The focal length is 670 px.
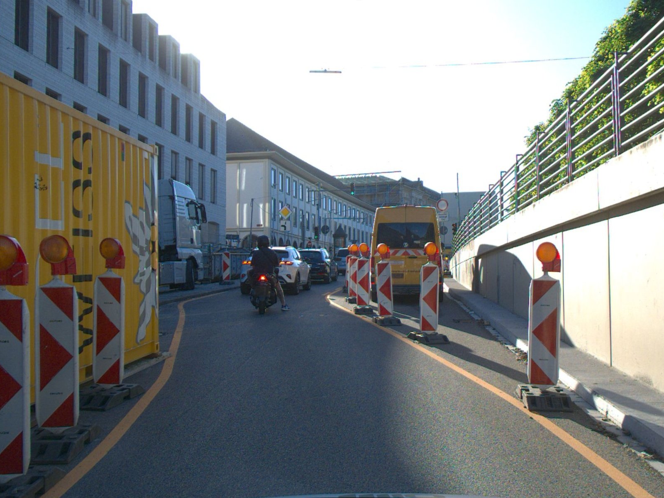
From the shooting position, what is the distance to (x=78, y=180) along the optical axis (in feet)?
21.4

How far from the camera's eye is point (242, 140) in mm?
71432

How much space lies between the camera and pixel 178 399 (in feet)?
21.8

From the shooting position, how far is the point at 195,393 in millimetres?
6940

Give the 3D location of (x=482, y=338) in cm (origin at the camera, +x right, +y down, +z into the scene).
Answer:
(250, 141, 1107)

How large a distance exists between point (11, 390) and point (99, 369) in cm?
202

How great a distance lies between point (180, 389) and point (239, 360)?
185cm

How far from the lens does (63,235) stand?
19.9 ft

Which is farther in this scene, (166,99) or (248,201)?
(248,201)

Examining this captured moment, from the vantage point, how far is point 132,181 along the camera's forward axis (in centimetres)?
789

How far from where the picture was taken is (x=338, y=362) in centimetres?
885

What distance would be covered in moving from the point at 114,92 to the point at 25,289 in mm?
35154

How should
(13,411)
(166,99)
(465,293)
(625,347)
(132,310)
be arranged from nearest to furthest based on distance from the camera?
(13,411)
(132,310)
(625,347)
(465,293)
(166,99)

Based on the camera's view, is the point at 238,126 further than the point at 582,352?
Yes

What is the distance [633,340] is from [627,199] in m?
1.46

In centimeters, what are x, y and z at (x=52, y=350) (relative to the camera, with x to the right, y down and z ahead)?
(-200, 69, 488)

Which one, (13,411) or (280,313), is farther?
(280,313)

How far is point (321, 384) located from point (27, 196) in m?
3.52

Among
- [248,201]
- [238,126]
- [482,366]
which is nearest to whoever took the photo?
[482,366]

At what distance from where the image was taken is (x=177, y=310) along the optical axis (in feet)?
51.6

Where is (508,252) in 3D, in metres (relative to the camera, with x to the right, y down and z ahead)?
(3.85, 0.07, 14.53)

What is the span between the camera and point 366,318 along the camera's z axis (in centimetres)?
1409

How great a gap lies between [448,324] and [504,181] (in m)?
4.17
